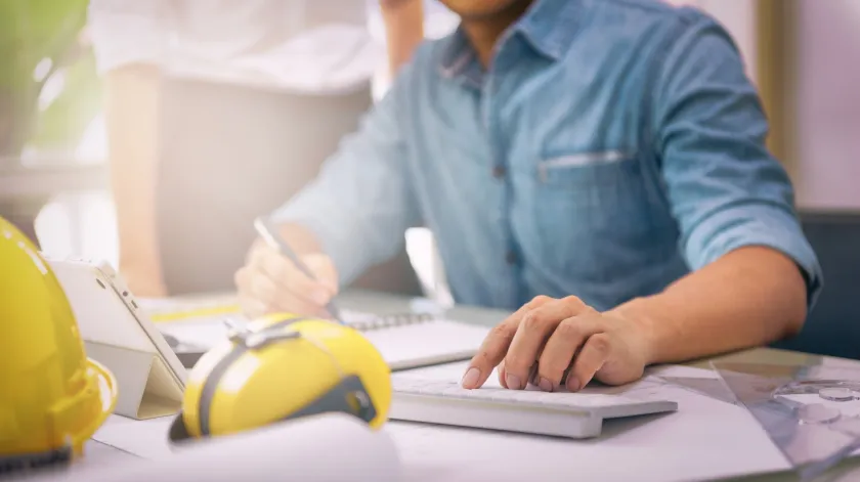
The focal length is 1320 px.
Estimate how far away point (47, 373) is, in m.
0.850
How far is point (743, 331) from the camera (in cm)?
129.1
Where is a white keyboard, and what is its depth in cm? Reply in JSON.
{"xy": [514, 408], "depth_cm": 98.0}
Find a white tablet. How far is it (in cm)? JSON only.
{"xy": [123, 339], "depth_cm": 108.2}
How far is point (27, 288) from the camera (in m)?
0.848
